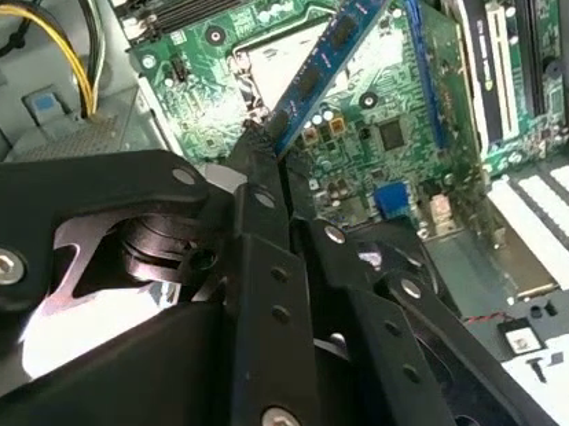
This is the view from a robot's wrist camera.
Comparing how far point (511, 403) and point (355, 168) are from the camera, the nearer is point (511, 403).
Along the camera's viewing axis, point (429, 11) is 29.1 cm out.
A straight line from point (429, 11) to point (396, 382) would be 25.3 cm long.
